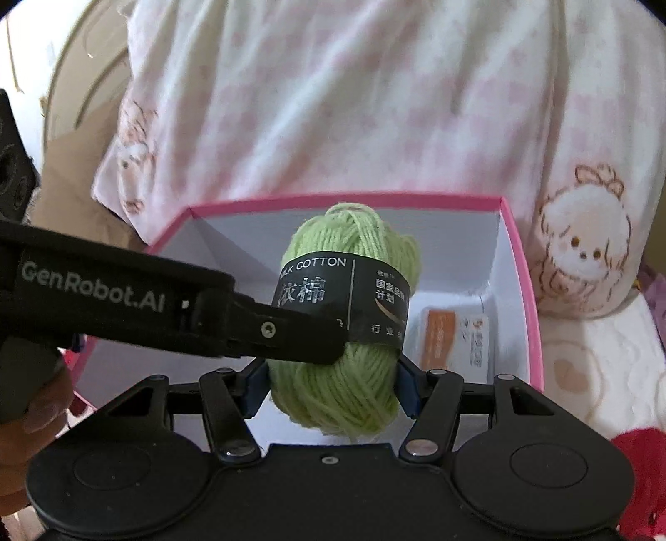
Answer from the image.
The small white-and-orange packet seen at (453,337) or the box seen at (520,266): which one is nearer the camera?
the box
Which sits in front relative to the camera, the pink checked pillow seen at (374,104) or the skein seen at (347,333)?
the skein
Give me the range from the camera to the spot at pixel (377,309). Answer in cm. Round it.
around 12 cm
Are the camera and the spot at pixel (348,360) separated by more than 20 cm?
no
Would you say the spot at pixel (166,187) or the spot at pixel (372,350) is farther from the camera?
the spot at pixel (166,187)
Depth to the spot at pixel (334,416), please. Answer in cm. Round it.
around 11 cm
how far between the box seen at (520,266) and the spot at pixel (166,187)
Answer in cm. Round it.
around 33 cm
